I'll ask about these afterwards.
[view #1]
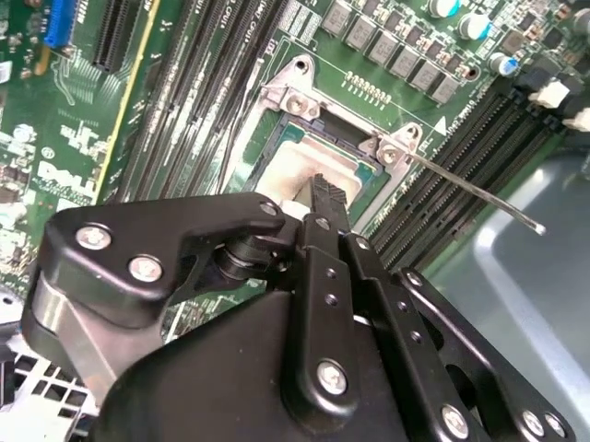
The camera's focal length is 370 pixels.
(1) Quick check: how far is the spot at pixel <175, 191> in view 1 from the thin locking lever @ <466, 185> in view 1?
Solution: 0.124 m.
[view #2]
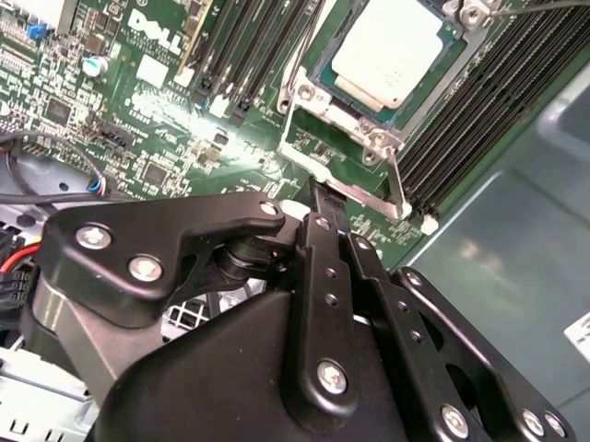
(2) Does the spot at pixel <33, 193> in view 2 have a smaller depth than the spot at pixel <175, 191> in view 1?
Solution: No.
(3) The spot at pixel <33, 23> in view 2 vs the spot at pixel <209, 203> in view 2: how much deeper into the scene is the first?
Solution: 0.064 m.
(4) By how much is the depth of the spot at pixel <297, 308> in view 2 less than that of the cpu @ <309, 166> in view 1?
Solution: 0.082 m.
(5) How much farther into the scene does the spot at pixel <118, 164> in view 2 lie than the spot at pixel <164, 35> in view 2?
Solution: 0.033 m.
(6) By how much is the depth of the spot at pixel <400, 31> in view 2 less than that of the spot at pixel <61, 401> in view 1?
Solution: 0.068 m.
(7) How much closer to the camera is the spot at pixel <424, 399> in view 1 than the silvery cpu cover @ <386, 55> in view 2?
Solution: 0.104 m.
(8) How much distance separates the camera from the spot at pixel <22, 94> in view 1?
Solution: 0.149 m.
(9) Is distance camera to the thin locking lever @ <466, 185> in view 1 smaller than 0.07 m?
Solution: No.
